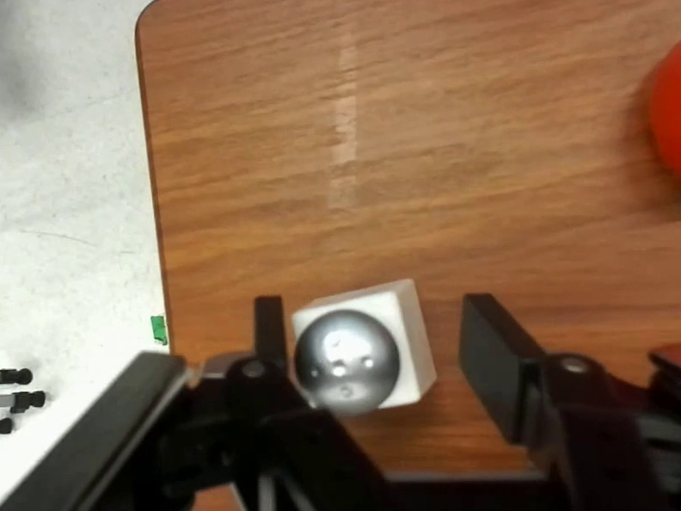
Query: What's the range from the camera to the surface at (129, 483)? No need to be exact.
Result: About 4 inches.
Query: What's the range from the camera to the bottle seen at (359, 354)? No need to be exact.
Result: About 6 inches.
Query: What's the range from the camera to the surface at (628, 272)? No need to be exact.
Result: About 8 inches.
